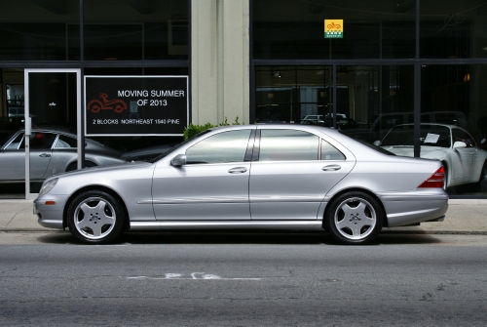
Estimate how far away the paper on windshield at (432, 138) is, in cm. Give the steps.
Endpoints: (425, 138), (438, 138)
Actual size ≈ 26.3 cm
Size in pixels = 438 - 425 = 13 px
Focal length ≈ 680 px
Depth = focal length · actual size / size in pixels = 680 · 26.3 / 13 = 1375.7 cm
